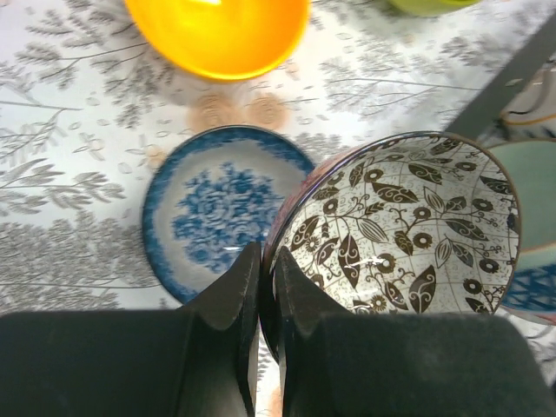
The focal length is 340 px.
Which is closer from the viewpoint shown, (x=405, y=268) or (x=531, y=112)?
(x=405, y=268)

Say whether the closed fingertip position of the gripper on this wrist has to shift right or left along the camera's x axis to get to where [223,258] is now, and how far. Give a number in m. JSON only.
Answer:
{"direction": "left", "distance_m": 0.033}

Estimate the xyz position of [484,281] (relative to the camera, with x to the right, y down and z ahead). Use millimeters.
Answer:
(99, 33, 157)

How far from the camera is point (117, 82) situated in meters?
0.24

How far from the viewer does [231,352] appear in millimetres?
64

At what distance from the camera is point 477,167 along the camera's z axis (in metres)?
0.14

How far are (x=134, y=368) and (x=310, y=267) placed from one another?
0.14 meters

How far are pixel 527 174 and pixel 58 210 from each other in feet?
1.15

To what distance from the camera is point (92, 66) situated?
0.23 meters

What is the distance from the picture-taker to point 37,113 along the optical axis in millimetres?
223

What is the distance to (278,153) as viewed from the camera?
221 millimetres

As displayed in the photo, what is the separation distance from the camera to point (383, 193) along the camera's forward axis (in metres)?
0.17

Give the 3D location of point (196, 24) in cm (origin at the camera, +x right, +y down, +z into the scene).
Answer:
(-5.1, -12.8, 23.2)

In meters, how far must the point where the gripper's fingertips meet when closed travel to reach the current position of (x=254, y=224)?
0.10

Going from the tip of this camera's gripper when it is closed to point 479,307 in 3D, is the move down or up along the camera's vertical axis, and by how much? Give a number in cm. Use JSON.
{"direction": "down", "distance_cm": 2.7}

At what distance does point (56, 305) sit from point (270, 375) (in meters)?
0.17

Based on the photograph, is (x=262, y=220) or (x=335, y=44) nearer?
(x=262, y=220)

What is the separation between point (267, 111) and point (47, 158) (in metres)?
0.16

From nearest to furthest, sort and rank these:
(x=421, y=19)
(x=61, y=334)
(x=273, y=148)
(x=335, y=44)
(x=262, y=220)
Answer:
(x=61, y=334) → (x=273, y=148) → (x=262, y=220) → (x=335, y=44) → (x=421, y=19)

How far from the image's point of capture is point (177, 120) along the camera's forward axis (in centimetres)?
24.8

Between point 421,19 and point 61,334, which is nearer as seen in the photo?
point 61,334

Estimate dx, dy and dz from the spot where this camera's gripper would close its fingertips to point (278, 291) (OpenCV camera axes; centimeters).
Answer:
(0.3, 0.5, -5.0)

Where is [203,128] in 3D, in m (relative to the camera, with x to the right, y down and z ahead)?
(-0.050, -0.062, 0.254)

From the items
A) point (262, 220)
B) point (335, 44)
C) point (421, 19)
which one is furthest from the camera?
point (421, 19)

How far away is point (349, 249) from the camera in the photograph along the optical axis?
17.8 cm

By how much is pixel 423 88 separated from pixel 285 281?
0.924 ft

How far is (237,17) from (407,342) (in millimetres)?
253
